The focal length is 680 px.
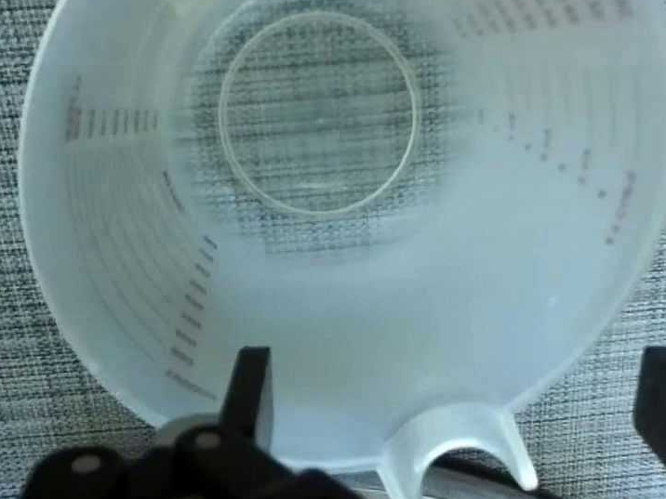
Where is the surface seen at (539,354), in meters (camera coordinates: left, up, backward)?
(-0.054, -0.028, -0.178)

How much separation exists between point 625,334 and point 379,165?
5.11 inches

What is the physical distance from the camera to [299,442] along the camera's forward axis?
0.179m

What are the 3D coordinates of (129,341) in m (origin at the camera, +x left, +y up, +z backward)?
(0.052, -0.023, -0.172)

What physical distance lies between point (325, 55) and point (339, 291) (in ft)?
0.277

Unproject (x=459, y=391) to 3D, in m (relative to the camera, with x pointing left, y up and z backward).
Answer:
(-0.035, -0.039, -0.187)

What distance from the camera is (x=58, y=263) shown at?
152mm

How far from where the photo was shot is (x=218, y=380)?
19.0 cm

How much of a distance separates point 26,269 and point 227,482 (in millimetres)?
185

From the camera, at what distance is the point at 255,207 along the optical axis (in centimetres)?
25.4

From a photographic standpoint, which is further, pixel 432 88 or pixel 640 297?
pixel 640 297

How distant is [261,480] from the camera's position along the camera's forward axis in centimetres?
9.9

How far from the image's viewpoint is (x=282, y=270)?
0.262 metres

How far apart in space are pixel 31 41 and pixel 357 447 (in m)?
0.170

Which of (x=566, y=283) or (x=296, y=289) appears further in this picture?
(x=296, y=289)

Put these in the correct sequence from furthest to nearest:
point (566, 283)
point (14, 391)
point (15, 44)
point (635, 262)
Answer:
1. point (14, 391)
2. point (15, 44)
3. point (566, 283)
4. point (635, 262)

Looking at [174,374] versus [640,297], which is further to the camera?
[640,297]

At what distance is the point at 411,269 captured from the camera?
9.84 inches

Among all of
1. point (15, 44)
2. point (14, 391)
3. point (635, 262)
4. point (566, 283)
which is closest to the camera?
point (635, 262)

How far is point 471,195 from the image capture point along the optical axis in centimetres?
24.5

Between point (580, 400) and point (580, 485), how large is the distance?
0.152 ft

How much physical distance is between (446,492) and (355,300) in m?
0.096

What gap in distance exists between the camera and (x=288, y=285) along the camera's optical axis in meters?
0.258
